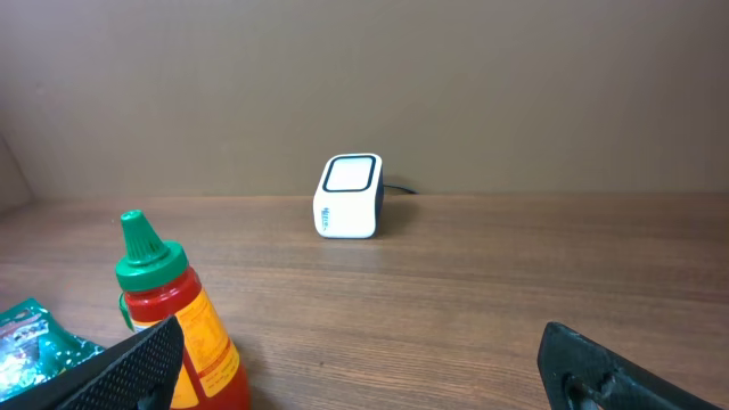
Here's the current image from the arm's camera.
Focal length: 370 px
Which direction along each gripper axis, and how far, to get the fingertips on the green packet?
left by 31 cm / down by 21 cm / forward by 19 cm
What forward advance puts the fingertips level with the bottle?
10 cm
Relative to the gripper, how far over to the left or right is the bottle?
left by 12 cm
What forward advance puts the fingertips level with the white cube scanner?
40 cm
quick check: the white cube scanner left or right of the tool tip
left
